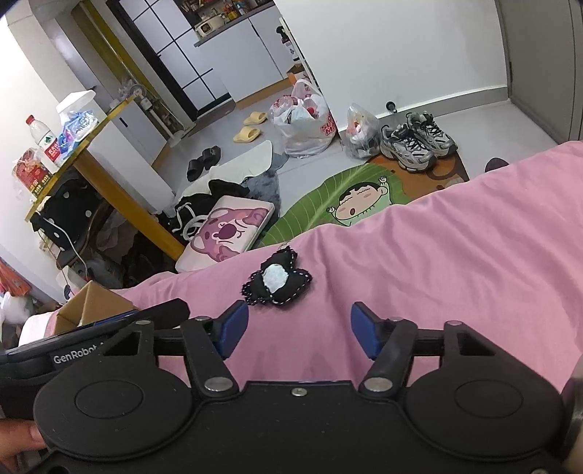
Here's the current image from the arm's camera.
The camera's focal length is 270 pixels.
> between the pink bed cover at <419, 263> and the small black plush toy at <276, 283> which is further from camera
small black plush toy
> Please report the distance between the lens and point <200, 97>. [mm]
2466
> So how far away from us is point <144, 107> in this picture in mm?
2129
> depth from camera for point <107, 254>
[mm]
1170
> How much extra depth does point <179, 124> have over point <515, 137> in mm?
1773
> Can you tell how far point <447, 61> is from the camera in mm?
816
> How far from the camera would you say point <240, 166> is in mm?
1427
